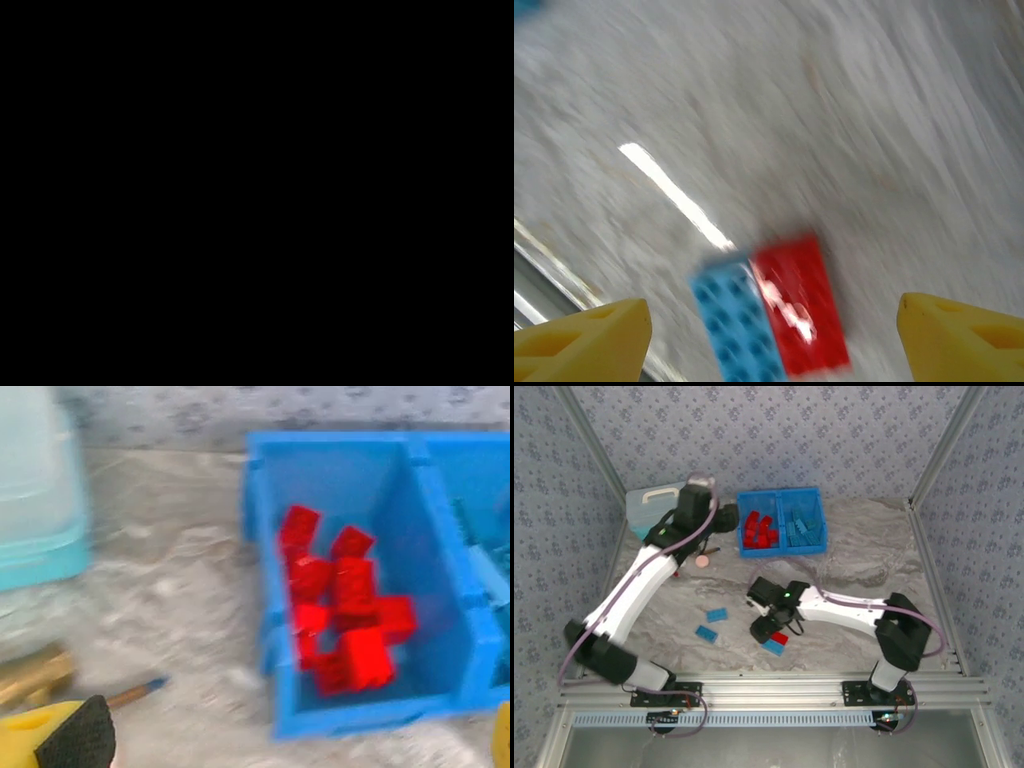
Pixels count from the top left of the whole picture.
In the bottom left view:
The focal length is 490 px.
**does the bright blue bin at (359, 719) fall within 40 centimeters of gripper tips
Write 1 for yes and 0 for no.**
1

